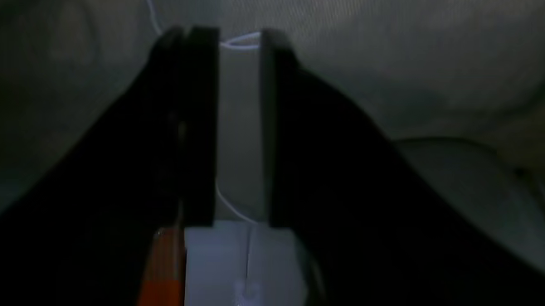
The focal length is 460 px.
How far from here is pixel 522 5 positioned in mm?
695

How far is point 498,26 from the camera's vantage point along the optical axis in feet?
2.39

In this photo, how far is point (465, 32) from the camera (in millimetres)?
735

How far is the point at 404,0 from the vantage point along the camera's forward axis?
2.195 feet

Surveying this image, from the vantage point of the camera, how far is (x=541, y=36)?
0.75m

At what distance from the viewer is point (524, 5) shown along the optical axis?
69.5cm
